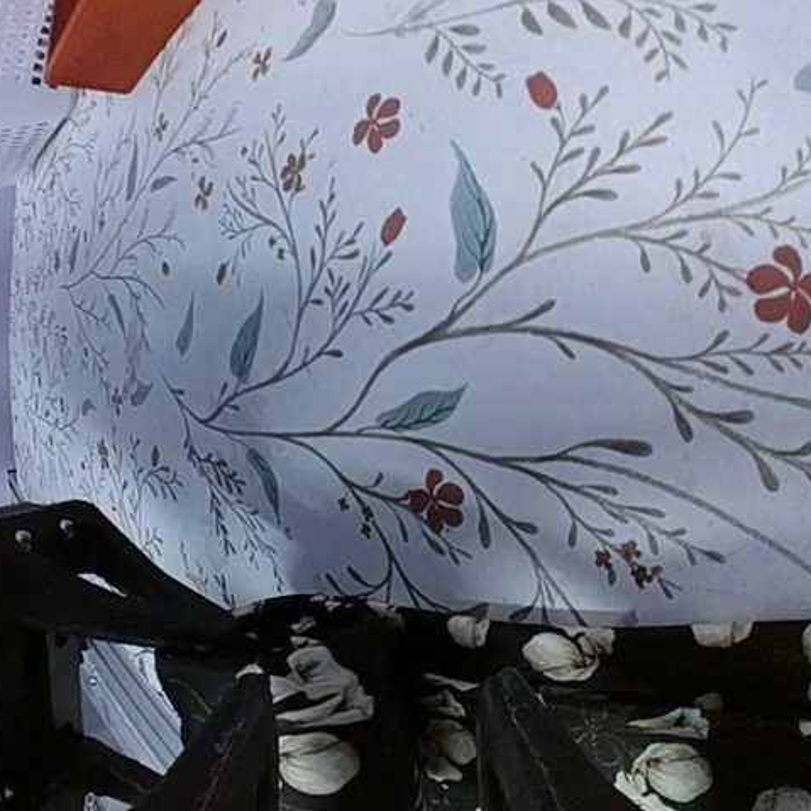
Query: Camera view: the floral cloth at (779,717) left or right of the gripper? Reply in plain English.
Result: In this image, the floral cloth at (779,717) sits on the gripper's right.
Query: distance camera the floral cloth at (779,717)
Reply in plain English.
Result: The estimated depth of the floral cloth at (779,717) from the camera is 7.3 cm.
